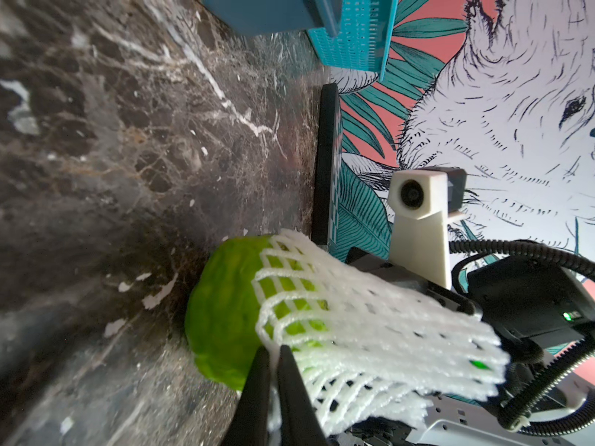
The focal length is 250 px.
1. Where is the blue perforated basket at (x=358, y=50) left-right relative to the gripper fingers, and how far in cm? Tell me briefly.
12.3 cm to the right or so.
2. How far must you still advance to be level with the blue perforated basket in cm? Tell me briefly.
The blue perforated basket: 35.1 cm.
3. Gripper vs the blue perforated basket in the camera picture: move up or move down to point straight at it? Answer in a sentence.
I'd say up.
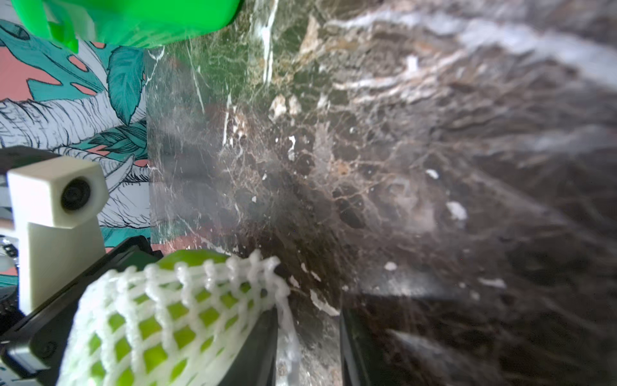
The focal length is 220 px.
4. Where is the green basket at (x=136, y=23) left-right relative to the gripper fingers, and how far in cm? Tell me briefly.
11.4 cm to the left or so.
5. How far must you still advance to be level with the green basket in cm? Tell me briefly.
The green basket: 11.2 cm.
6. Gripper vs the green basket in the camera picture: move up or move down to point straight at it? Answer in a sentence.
I'd say up.
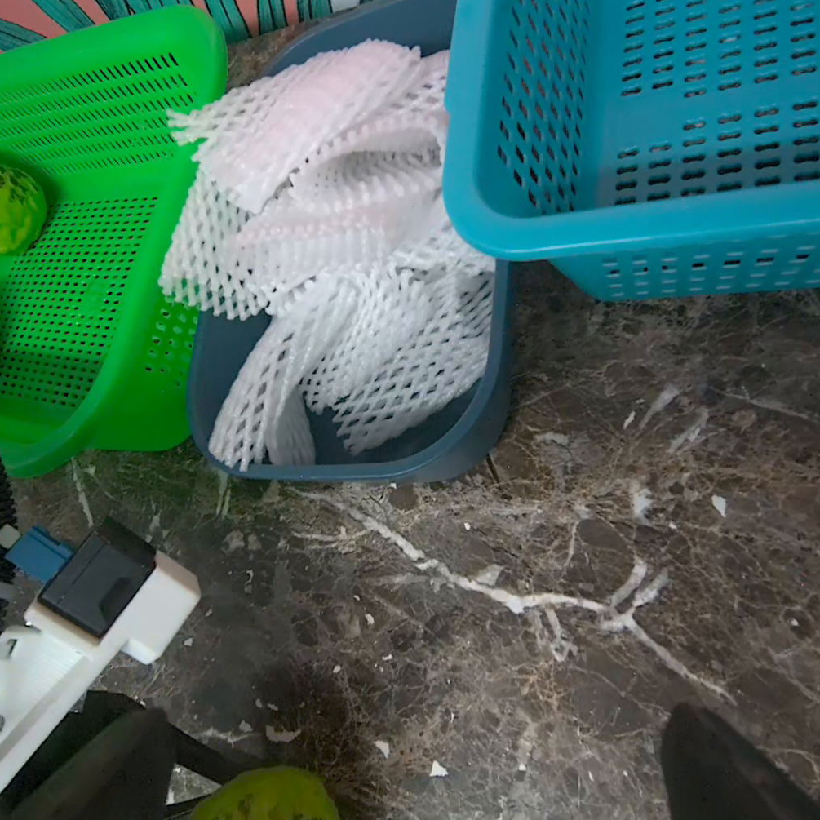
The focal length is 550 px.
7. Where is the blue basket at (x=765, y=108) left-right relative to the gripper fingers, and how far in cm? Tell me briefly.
16.9 cm to the right or so.
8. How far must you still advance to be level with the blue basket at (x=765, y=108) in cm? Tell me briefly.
The blue basket at (x=765, y=108): 23.8 cm.
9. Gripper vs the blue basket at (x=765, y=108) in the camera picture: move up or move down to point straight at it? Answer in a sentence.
I'd say up.
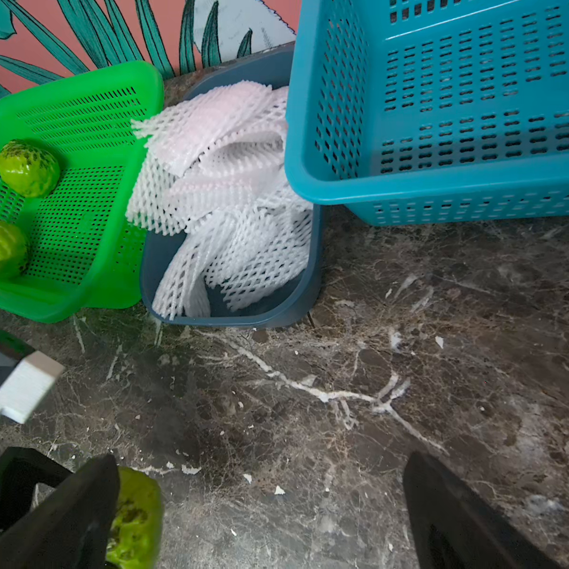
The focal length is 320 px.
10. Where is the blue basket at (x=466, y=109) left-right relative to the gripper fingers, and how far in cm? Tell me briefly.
17.8 cm to the right or so.
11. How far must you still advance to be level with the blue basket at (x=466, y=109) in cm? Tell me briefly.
The blue basket at (x=466, y=109): 24.7 cm.
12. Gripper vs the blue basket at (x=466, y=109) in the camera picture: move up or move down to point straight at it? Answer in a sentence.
I'd say up.
